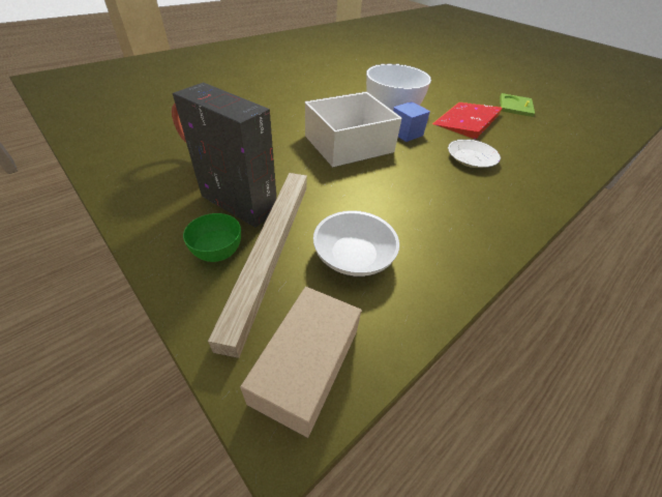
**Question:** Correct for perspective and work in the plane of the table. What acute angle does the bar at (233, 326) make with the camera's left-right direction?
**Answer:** 79°

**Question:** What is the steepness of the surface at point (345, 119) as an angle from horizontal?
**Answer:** 90°

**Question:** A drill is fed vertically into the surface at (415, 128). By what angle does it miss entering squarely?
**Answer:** 89°

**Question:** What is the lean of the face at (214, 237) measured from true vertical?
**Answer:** 90°

